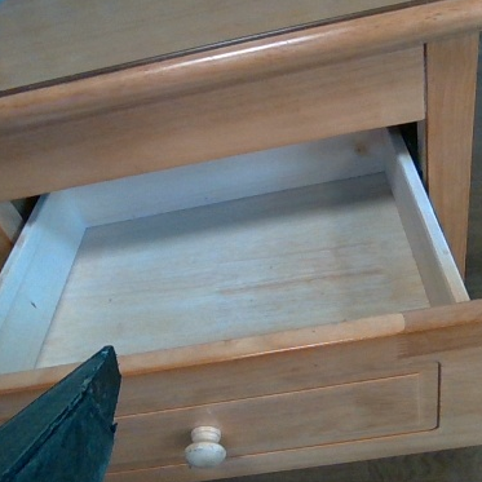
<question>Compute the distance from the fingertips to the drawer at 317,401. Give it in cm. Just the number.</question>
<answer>21.4</answer>
